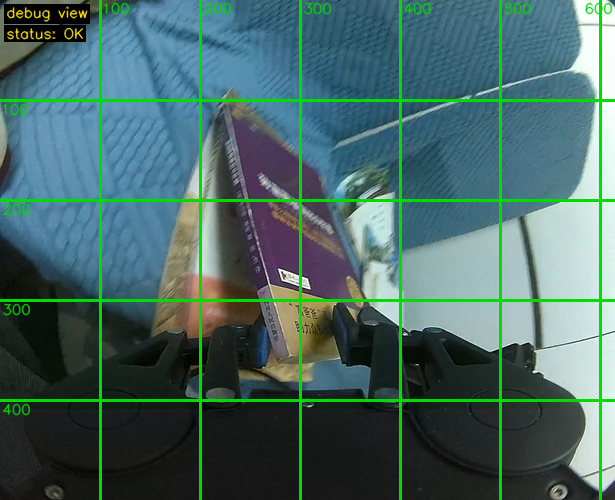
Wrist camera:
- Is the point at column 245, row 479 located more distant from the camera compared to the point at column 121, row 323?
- No
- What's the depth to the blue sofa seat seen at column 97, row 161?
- ~15.9 centimeters
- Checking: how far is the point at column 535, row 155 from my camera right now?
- ~40.2 centimeters
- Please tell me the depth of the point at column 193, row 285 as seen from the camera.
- ~20.4 centimeters
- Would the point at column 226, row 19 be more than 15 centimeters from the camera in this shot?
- Yes
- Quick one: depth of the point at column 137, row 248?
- ~18.1 centimeters
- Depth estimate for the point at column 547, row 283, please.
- ~51.7 centimeters
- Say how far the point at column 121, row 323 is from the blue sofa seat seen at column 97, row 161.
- ~11.5 centimeters
